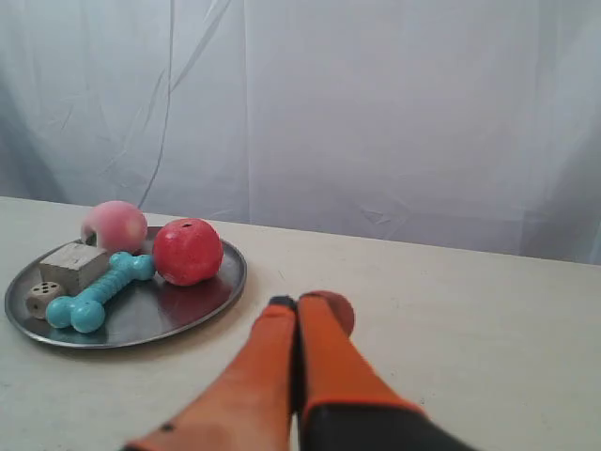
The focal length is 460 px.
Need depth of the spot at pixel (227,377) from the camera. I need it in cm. Depth: 7.8 cm.
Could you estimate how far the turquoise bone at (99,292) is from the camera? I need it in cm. Around 49.2 cm.
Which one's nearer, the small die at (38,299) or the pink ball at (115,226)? The small die, I think.
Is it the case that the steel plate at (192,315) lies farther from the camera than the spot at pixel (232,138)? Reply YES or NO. NO
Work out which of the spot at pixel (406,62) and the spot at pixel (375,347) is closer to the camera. The spot at pixel (375,347) is closest.
